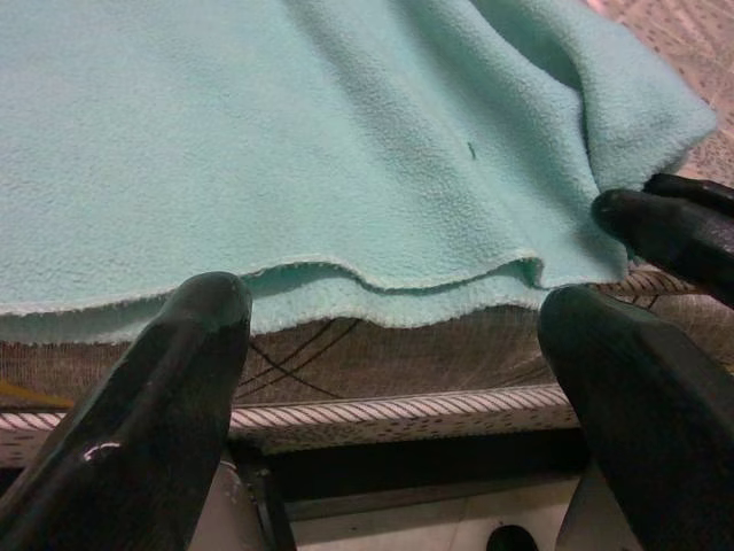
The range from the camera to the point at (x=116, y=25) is 22cm.
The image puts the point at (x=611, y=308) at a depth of 8cm.
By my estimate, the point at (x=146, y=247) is 16cm from the camera.
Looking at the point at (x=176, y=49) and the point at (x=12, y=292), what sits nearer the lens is the point at (x=12, y=292).
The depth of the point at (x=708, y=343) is 25cm.
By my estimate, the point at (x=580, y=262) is 21cm from the camera.
